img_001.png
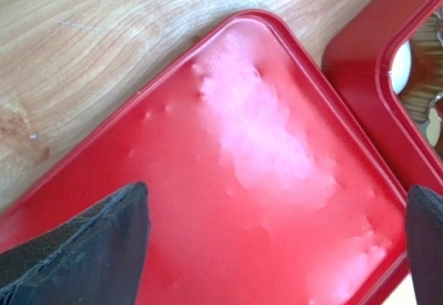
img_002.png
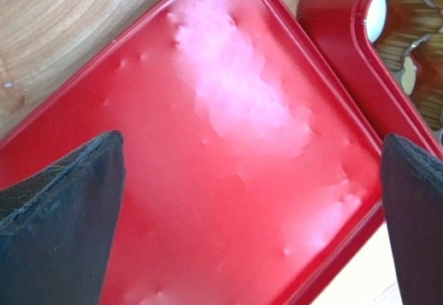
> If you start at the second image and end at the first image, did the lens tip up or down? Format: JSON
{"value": "up"}
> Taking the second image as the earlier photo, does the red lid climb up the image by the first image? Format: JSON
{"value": "no"}
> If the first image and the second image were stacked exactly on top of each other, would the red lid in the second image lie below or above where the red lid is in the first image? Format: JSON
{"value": "above"}
